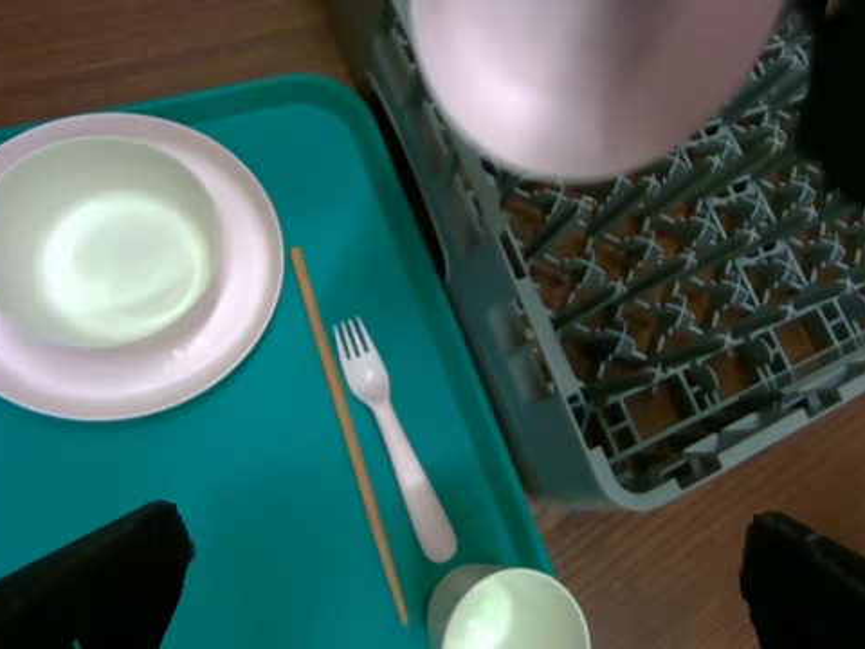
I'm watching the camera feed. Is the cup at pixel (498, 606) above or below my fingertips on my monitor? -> below
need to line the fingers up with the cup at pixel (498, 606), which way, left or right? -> right
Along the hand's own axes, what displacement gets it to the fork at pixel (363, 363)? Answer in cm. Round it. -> left 7 cm, down 11 cm, forward 25 cm
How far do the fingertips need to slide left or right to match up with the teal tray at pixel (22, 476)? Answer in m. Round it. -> left 0.24 m
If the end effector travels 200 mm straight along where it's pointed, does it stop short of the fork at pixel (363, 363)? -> yes
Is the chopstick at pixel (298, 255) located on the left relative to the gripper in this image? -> yes
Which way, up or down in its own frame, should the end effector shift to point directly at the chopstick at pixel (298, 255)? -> down
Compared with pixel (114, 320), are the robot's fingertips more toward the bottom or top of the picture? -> bottom
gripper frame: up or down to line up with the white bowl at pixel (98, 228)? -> down
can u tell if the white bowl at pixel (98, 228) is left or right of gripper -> left
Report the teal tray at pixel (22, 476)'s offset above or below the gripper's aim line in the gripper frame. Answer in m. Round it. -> down 0.14 m
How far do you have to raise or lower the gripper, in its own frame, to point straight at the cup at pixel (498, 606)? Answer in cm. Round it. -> down 18 cm
